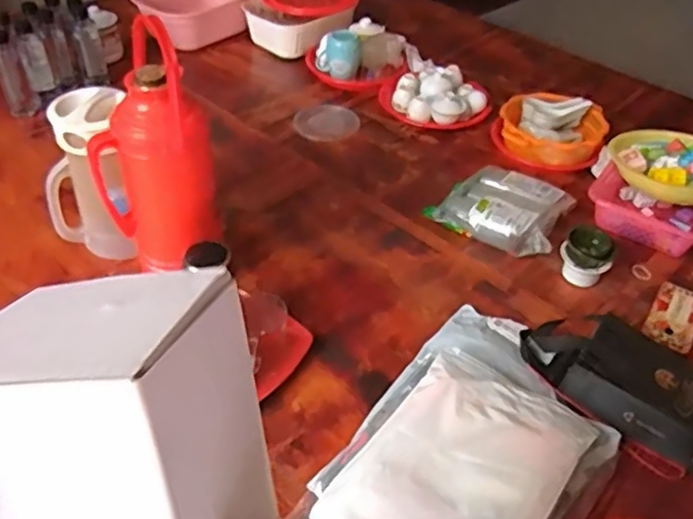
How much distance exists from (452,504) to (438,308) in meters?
0.368

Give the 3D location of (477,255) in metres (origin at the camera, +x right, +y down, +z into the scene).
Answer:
(0.231, -0.007, 1.162)

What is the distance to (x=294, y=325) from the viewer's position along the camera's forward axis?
0.973 metres

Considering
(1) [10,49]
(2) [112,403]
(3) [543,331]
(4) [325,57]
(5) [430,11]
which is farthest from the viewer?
(5) [430,11]

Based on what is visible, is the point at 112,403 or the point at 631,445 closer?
the point at 112,403

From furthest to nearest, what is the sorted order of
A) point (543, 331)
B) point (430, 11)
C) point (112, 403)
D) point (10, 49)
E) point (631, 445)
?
point (430, 11) > point (10, 49) > point (543, 331) > point (631, 445) > point (112, 403)

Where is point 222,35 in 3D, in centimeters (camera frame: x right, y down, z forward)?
(-33.3, -60.0, 178.9)

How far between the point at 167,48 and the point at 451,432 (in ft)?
1.990

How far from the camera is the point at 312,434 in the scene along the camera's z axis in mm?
871

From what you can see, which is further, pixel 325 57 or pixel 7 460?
pixel 325 57

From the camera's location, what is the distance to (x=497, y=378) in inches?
34.94

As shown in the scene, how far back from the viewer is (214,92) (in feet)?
5.303

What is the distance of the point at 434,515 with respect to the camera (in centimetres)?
73.7

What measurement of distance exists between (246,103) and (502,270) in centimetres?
78.3

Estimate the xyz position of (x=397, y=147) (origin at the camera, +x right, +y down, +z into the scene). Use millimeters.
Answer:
(111, -244, 1437)

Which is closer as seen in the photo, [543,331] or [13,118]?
[543,331]

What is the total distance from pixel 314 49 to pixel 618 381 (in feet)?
3.802

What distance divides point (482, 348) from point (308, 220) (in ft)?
1.322

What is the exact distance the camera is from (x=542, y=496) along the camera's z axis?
73.2 cm

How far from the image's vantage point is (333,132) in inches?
57.84

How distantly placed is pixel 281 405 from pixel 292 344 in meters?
0.095

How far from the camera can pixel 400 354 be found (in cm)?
98.1

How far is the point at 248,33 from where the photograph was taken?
1801 mm
